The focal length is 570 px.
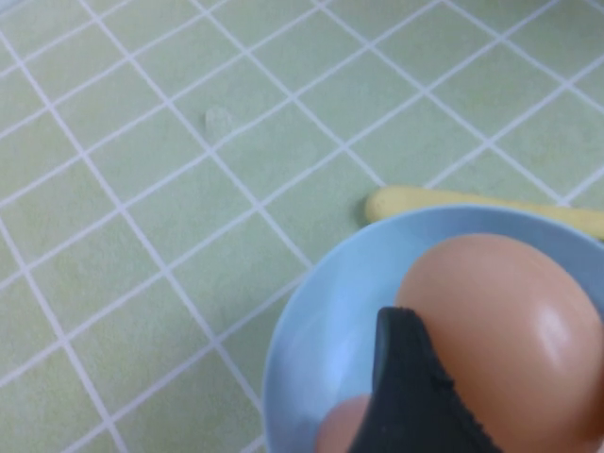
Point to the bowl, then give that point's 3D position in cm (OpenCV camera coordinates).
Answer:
[326,312], at (0.8, 2.8, 19.8)

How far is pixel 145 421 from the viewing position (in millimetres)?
223

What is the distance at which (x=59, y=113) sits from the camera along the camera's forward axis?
12.50 inches

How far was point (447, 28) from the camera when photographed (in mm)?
310

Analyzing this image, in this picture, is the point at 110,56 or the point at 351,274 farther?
the point at 110,56

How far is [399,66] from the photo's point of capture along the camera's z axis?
0.302 m

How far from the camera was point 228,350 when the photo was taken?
23.3 cm

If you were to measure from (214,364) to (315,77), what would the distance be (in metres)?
0.161

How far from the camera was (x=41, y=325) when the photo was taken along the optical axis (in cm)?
25.1

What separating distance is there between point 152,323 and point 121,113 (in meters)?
0.127

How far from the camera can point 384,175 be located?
269 mm

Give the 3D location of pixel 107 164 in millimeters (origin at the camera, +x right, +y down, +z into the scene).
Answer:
(-100, -34, 294)

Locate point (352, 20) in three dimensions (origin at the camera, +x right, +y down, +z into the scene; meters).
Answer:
(0.028, -0.119, 0.325)

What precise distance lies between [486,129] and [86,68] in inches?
8.85

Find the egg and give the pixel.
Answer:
(505, 326)

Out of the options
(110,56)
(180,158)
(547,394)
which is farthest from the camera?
(110,56)

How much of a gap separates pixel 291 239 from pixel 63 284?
0.104m

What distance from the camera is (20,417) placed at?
23.1cm

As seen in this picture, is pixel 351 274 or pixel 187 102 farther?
pixel 187 102
